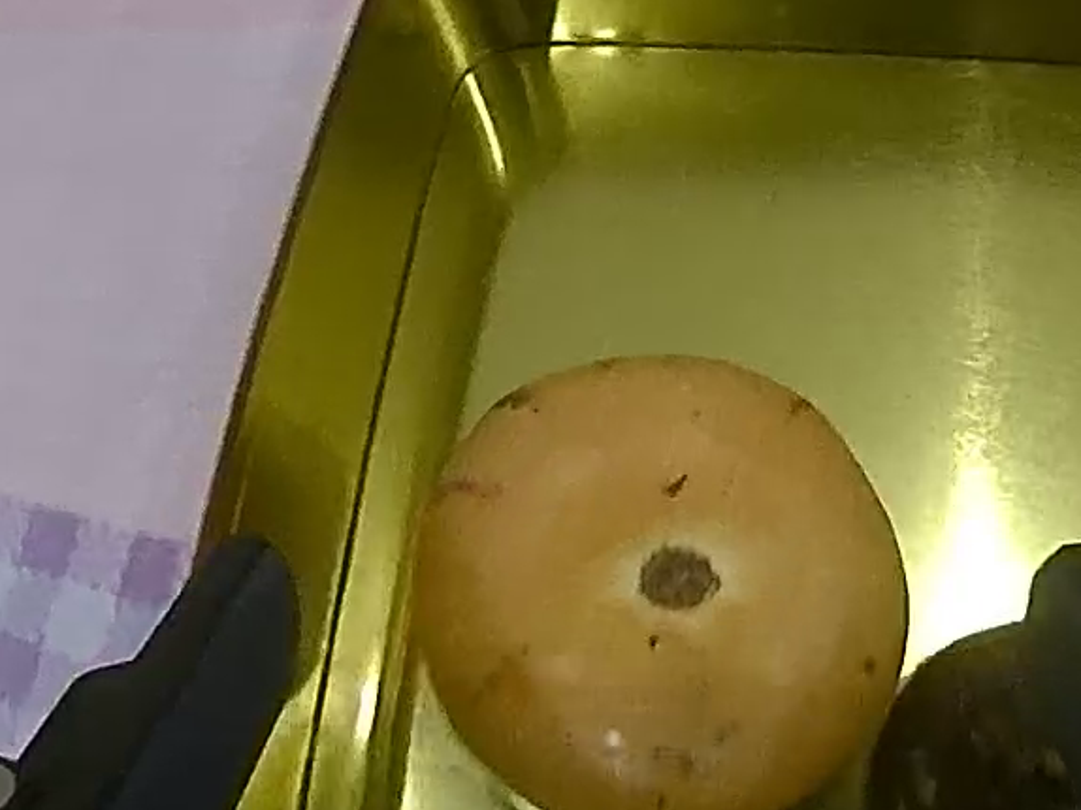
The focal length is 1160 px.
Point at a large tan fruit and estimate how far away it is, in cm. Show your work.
Location: (656, 579)
Opposite edges: (450, 715), (865, 477)
Span in the image = √((865 - 450)² + (715 - 477)²) = 478 px
Actual span ≈ 6.1 cm
Depth = focal length · actual span / span in the image = 1160 · 6.1 / 478 = 14.8 cm
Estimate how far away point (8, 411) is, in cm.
20.9
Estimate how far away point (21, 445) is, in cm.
20.5
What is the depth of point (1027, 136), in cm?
20.9
